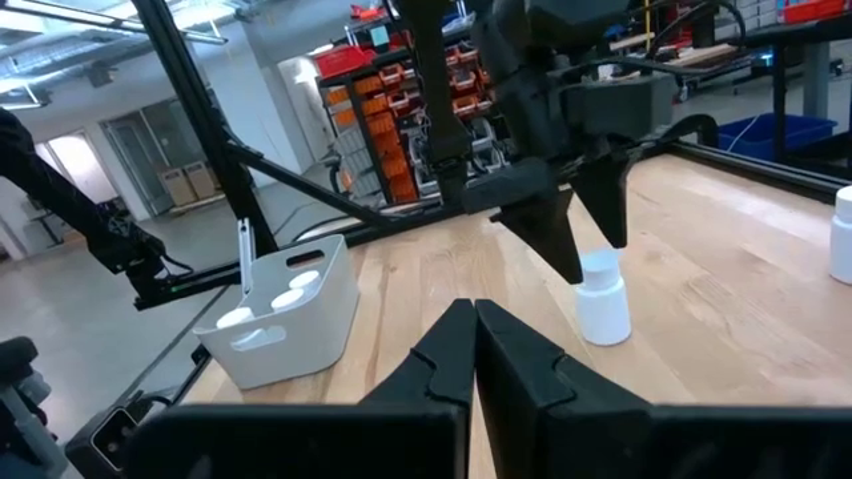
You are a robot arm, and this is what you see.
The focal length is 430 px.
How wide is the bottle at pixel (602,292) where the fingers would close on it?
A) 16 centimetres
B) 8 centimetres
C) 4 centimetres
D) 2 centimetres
C
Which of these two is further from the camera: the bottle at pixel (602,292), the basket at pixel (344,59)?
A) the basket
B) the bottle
A
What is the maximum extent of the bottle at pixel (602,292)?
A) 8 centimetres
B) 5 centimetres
A
